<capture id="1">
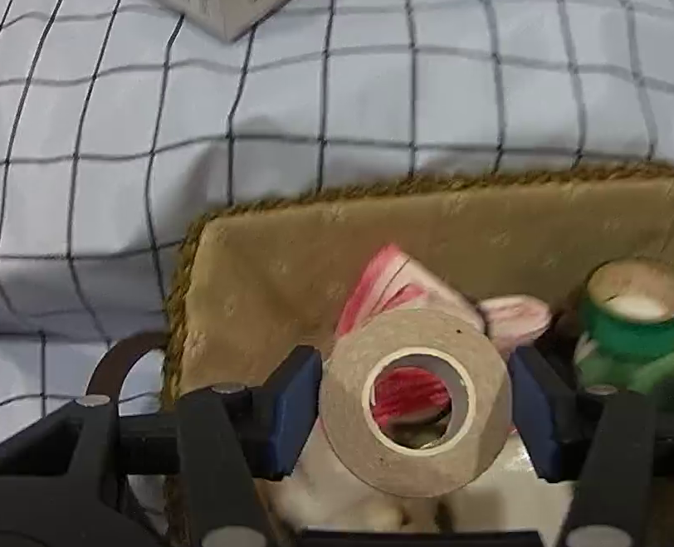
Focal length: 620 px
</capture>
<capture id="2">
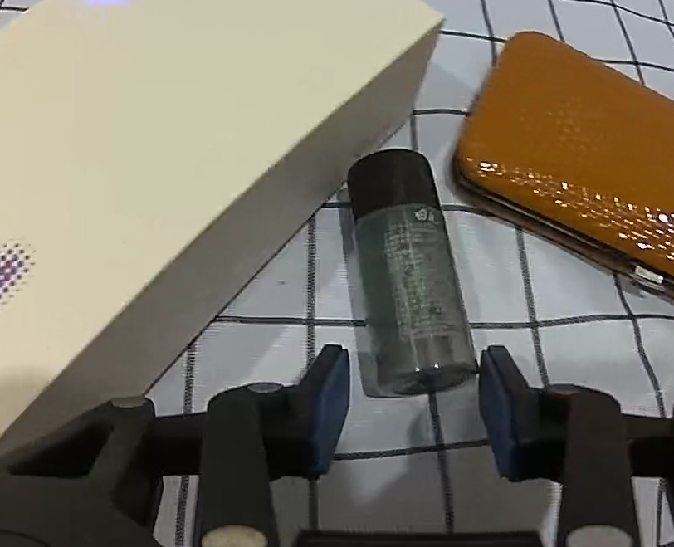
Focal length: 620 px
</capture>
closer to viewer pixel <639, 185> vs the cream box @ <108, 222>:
cream box @ <108, 222>
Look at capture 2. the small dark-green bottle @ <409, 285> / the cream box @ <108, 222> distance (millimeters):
80
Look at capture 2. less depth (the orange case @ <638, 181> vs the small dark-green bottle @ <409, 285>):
small dark-green bottle
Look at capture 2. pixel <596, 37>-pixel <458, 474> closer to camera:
pixel <458, 474>
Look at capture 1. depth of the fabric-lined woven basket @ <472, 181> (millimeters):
240
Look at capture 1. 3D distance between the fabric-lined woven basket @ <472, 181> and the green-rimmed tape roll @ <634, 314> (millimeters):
85
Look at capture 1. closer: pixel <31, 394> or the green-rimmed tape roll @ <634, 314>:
green-rimmed tape roll @ <634, 314>
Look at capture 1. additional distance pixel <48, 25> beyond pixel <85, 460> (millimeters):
185
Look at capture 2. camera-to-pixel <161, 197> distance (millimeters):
137
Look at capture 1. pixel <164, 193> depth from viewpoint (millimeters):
230
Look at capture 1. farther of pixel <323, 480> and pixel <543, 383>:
pixel <323, 480>
